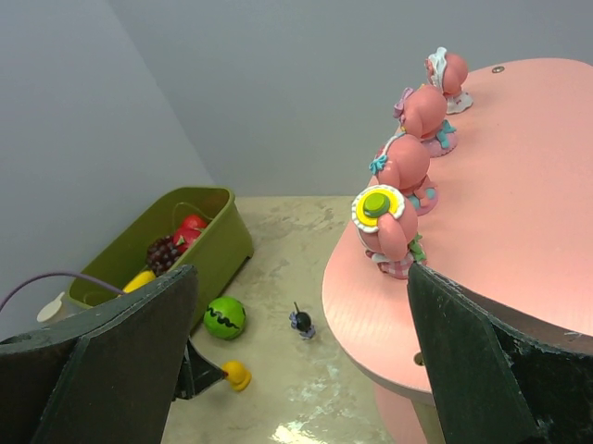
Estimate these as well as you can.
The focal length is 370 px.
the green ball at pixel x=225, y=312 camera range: 69.4 cm
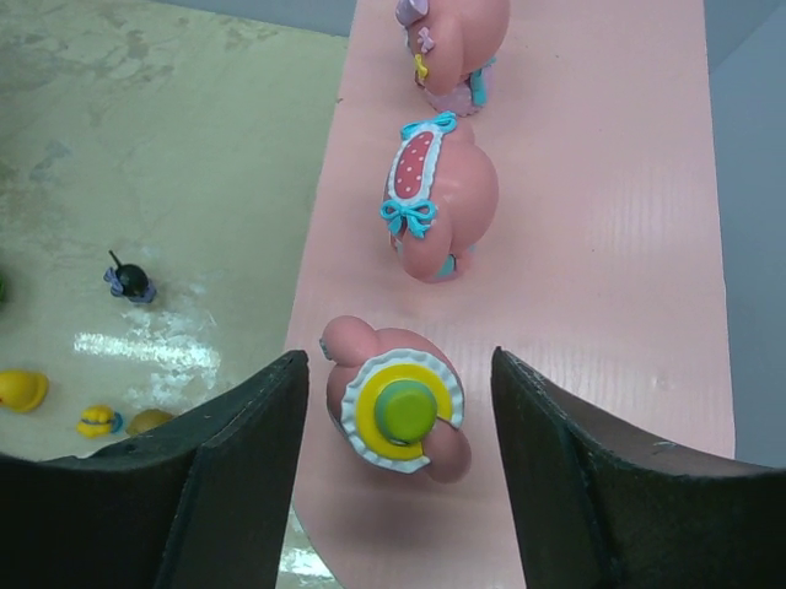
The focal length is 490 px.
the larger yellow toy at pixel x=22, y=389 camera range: 45.6 cm
